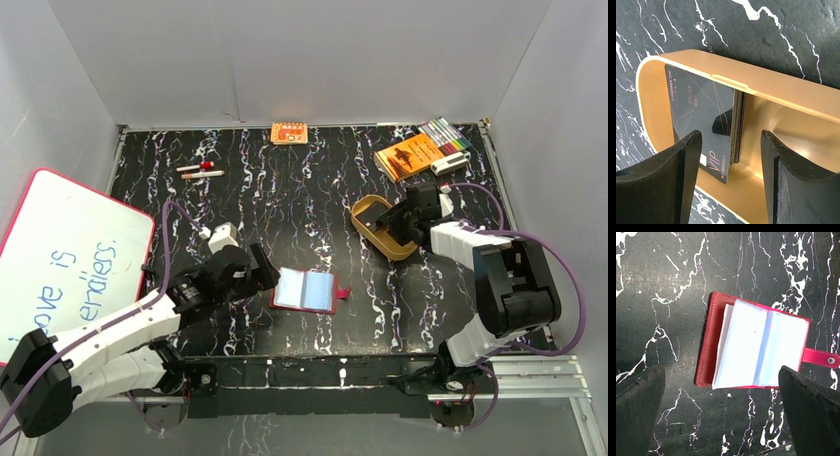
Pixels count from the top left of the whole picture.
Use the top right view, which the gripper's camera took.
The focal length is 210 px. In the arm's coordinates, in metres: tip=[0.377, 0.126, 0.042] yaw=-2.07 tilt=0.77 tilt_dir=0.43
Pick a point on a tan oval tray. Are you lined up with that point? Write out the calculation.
Tan oval tray: at (788, 88)
Spot straight below the gripper: (729, 135)
Offset right in the picture ≈ 0.040 m
Offset up in the picture ≈ 0.043 m
Picture right, in the arm's axes = (cos(yaw), sin(yaw)) = (cos(-2.07), sin(-2.07)) = (-0.479, -0.878)
Picture up, in the arm's axes = (-sin(yaw), cos(yaw)) = (0.878, -0.479)
Move = offset right × picture right + offset up × picture up = 0.040 × (-0.479, -0.878) + 0.043 × (0.878, -0.479) = (0.019, -0.056) m
Target = tip + move = (0.377, 0.126) + (0.019, -0.056) = (0.396, 0.070) m
Length of the move = √(0.019² + (-0.056)²) = 0.059 m
Lined up (within 0.02 m)? 0.059 ≥ 0.02, so no
